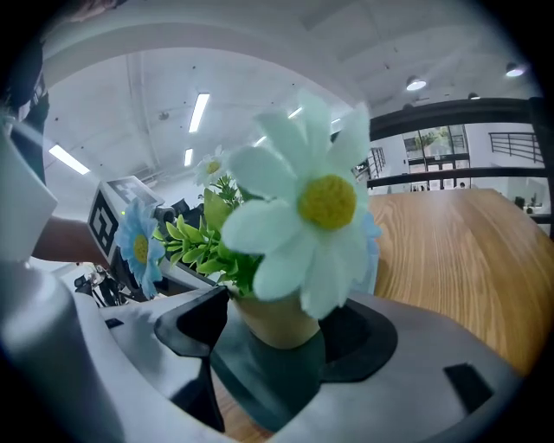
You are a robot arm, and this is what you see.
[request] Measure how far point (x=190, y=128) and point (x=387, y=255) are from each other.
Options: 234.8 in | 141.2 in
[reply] 141.2 in
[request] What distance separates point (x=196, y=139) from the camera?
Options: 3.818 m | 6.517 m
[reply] 3.818 m
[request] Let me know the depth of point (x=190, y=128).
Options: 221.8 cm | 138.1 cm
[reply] 221.8 cm
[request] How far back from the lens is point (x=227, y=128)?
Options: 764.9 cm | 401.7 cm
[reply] 401.7 cm
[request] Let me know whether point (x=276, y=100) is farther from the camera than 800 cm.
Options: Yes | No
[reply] No
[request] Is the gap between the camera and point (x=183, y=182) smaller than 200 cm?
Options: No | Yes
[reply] No
